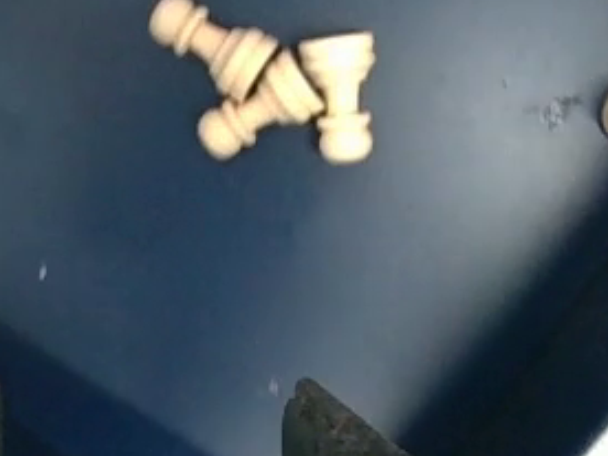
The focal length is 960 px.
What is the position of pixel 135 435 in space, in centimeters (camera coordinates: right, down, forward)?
(-4.3, 5.3, 23.8)

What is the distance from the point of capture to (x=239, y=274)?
0.759 feet

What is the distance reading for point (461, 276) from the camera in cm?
23.1

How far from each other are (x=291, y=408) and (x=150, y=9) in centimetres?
12.0

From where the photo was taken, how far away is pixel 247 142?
0.714 ft

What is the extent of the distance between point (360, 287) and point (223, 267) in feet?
0.108

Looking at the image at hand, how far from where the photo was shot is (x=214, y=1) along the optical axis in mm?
221

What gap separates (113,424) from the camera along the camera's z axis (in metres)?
0.238

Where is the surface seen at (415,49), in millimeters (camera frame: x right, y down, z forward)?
(24, -40, 223)

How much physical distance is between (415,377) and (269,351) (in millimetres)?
35

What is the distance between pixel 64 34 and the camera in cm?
22.2

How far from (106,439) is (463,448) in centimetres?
8.8

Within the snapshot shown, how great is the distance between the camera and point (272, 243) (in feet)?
0.755

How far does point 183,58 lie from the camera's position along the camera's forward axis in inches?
8.77

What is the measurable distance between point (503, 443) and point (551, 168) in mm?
63

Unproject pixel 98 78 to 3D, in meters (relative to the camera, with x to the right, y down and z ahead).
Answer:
(-0.049, -0.035, 0.224)

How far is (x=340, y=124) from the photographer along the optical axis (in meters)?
0.214

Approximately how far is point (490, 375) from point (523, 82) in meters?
0.068
